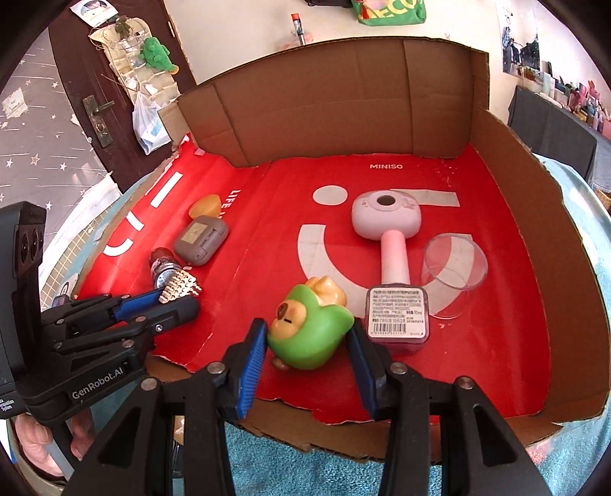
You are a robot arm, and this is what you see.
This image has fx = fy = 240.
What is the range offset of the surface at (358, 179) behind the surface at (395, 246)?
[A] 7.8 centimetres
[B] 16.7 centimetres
A
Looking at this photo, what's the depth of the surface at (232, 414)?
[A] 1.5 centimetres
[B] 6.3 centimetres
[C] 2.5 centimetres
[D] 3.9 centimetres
B
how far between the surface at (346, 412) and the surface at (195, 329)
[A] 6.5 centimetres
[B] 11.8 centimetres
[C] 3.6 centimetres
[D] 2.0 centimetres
B
